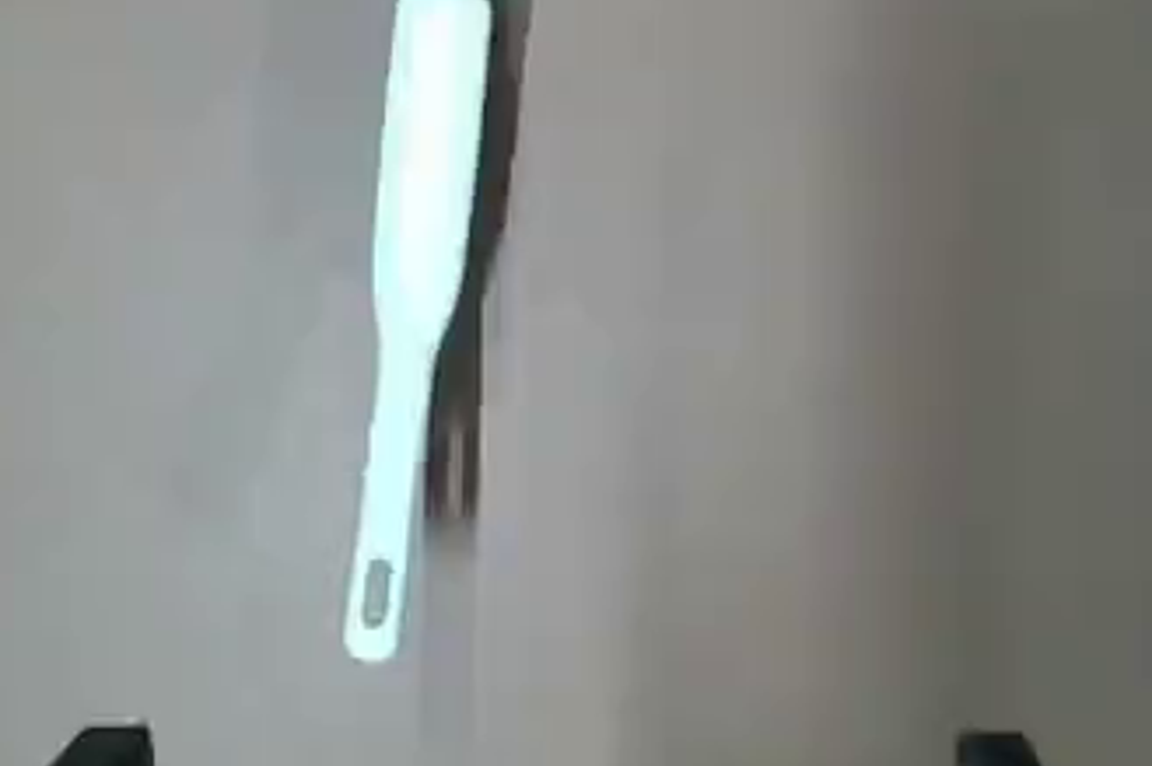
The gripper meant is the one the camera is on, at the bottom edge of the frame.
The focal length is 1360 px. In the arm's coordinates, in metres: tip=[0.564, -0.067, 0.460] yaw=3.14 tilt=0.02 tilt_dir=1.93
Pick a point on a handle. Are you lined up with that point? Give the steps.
Handle: pixel (376, 606)
Spot straight below the gripper: (627, 275)
Gap right in the image: about -0.102 m
Gap up in the image: about -0.126 m
Image right, in the arm's axes = (cos(yaw), sin(yaw)) = (cos(3.14), sin(3.14)) = (-1.000, 0.002)
Image up, in the arm's axes = (-sin(yaw), cos(yaw)) = (-0.002, -1.000)
Move = gap right * image right + gap up * image up = -0.102 * (-1.000, 0.002) + (-0.126) * (-0.002, -1.000) = (0.102, 0.126) m
Target = tip + move = (0.564, -0.067) + (0.102, 0.126) = (0.666, 0.059) m
Length of the move = sqrt(0.102^2 + 0.126^2) = 0.162 m
Lined up (within 0.02 m)? 0.162 >= 0.02, so no
